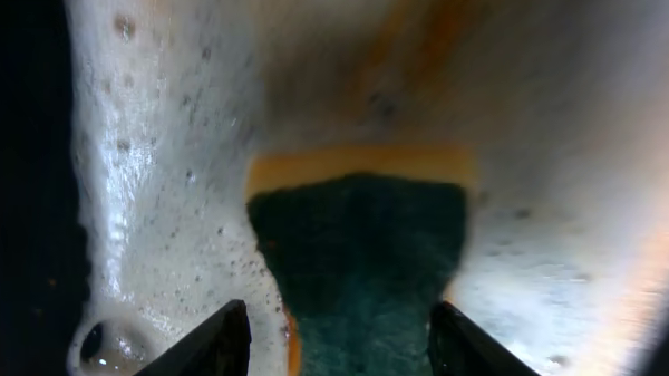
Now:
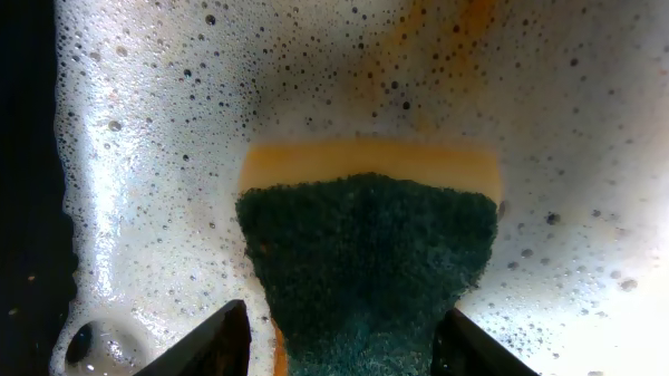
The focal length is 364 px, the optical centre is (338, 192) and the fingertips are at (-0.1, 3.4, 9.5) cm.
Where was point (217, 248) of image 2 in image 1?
[225, 251]
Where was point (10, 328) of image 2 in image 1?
[34, 326]
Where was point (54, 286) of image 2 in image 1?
[69, 289]
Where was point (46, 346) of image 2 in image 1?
[64, 342]
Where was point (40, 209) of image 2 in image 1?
[57, 220]
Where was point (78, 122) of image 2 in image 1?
[90, 145]
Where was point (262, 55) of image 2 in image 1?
[252, 81]
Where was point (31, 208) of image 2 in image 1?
[50, 220]
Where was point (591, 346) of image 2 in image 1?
[560, 333]
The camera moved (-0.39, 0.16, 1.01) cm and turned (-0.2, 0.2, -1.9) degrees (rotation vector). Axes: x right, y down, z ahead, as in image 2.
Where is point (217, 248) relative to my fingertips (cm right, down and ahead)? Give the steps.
Match in image 1: (225, 251)
Lens distortion: small
With the camera's turn undone = (225, 251) rotated by (0.2, -0.2, 1.9) degrees = (222, 246)
Disparity in x = 222 - 217 = 5 px, too small to triangulate
Estimated depth: about 10.0 cm
Right of the camera = (x - centre x) * depth / focal length = (217 - 338) * 10.0 / 364 = -3.3 cm
Down from the camera = (y - centre y) * depth / focal length = (248 - 192) * 10.0 / 364 = 1.5 cm
Offset = (right, down, depth) - fingertips = (-3.3, 1.5, 10.0) - (-0.1, 3.4, 9.5) = (-3.2, -1.9, 0.5) cm
Would closing now pinch that exact spot? maybe
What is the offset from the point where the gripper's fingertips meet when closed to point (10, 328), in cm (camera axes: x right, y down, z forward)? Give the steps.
Match in image 1: (34, 326)
Lens distortion: small
With the camera's turn undone = (34, 326) rotated by (0.2, -0.2, 1.9) degrees = (28, 315)
Disparity in x = 28 - 10 = 18 px
Pixels from centre = 28 - 338 = -310 px
Depth = (focal length * move right - pixels from centre * move ahead) / disparity = (364 * (-0.39) - (-310) * 1.01) / 18 = (-141.96 - (-313.1)) / 18 = 171.14 / 18 = 9.5 cm
Right of the camera = (x - centre x) * depth / focal length = (10 - 338) * 9.5 / 364 = -8.6 cm
Down from the camera = (y - centre y) * depth / focal length = (328 - 192) * 9.5 / 364 = 3.5 cm
Offset = (right, down, depth) - fingertips = (-8.6, 3.5, 9.5) - (-0.1, 3.4, 9.5) = (-8.5, 0.1, 0.0) cm
Would closing now pinch that exact spot? no
